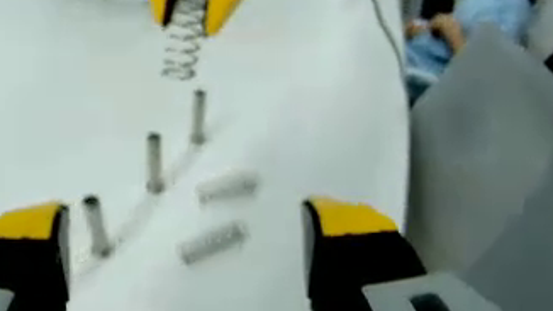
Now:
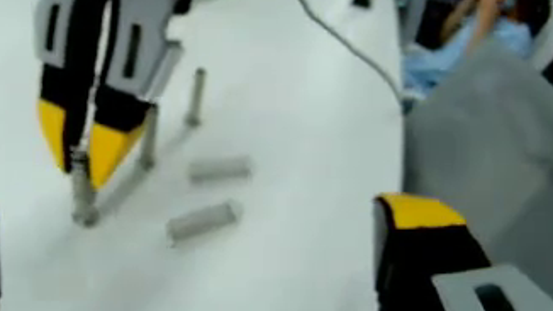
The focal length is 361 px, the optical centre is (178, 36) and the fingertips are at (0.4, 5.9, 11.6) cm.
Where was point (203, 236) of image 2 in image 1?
[213, 256]
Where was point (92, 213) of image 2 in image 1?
[107, 243]
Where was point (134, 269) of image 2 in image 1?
[150, 293]
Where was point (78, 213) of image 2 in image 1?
[95, 245]
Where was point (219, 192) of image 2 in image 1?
[226, 212]
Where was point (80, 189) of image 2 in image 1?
[95, 223]
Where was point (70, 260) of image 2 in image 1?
[90, 290]
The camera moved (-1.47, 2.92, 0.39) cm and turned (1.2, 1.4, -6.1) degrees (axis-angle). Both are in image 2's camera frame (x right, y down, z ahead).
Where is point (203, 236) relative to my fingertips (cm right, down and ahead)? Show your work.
Same point in image 1: (213, 256)
Lens distortion: too large to triangulate
Estimated depth ≈ 22.0 cm
Right of the camera ≈ 1.7 cm
Down from the camera ≈ 13.6 cm
From the fingertips = (right, down, depth) − fingertips = (1.7, 13.6, 22.0) − (0.4, 5.9, 11.6) = (1.3, 7.7, 10.4) cm
Is that point where the fingertips would close? no
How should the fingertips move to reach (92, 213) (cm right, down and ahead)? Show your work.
Same point in image 1: (107, 243)
Lens distortion: too large to triangulate
Estimated depth ≈ 21.5 cm
Right of the camera ≈ -5.8 cm
Down from the camera ≈ 11.7 cm
From the fingertips = (right, down, depth) − fingertips = (-5.8, 11.7, 21.5) − (0.4, 5.9, 11.6) = (-6.2, 5.8, 9.9) cm
Is that point where the fingertips would close? no
